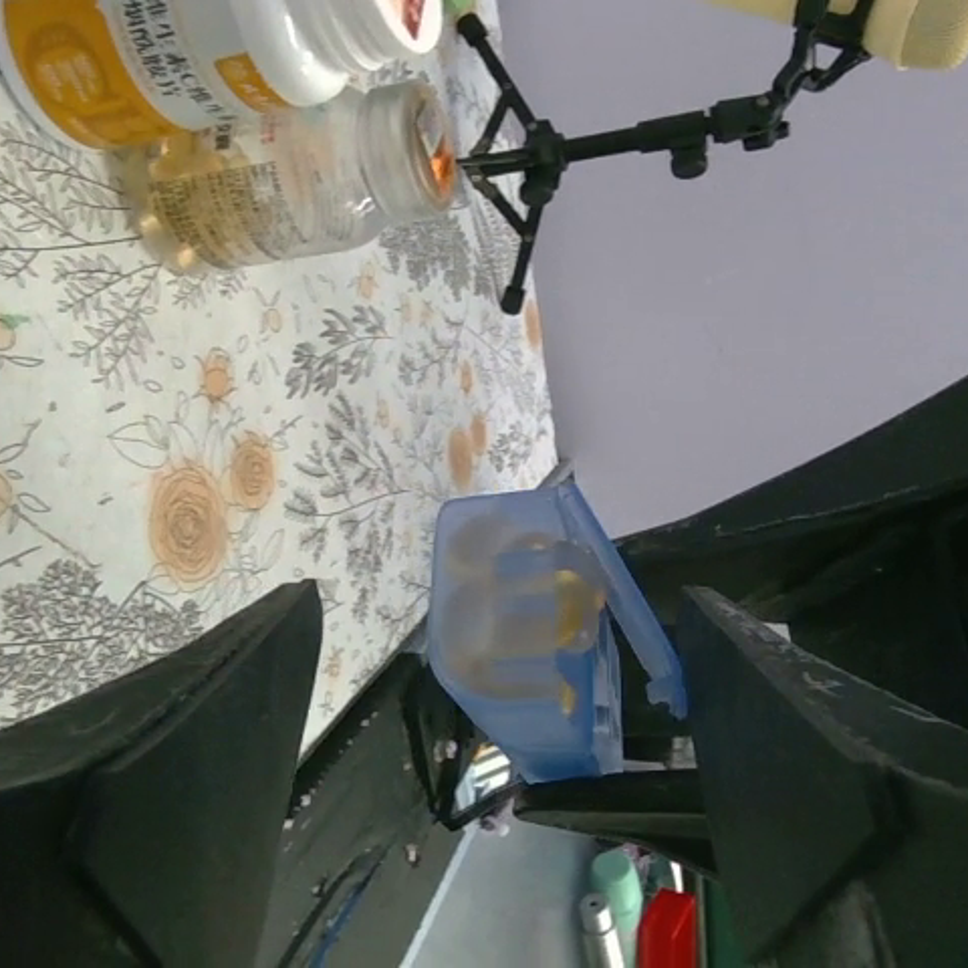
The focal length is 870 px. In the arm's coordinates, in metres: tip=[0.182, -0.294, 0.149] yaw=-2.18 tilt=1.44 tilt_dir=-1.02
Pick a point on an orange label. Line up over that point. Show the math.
Orange label: at (236, 69)
Going straight down, the gripper lands at: (493, 602)
Offset right in the picture: about 0.008 m (measured parallel to the ground, though from here the point appears left of the landing spot)
Offset up in the picture: about 0.136 m
Picture right, in the arm's axes = (cos(yaw), sin(yaw)) = (cos(-2.18), sin(-2.18)) = (-0.572, -0.820)
Picture up, in the arm's axes = (-sin(yaw), cos(yaw)) = (0.820, -0.572)
Move = offset right * picture right + offset up * picture up = 0.008 * (-0.572, -0.820) + 0.136 * (0.820, -0.572) = (0.107, -0.084) m
Target = tip + move = (0.182, -0.294) + (0.107, -0.084) = (0.289, -0.378) m
Length of the move = sqrt(0.107^2 + (-0.084)^2) = 0.136 m
Lined up before moving (within 0.02 m)? 0.136 >= 0.02, so no
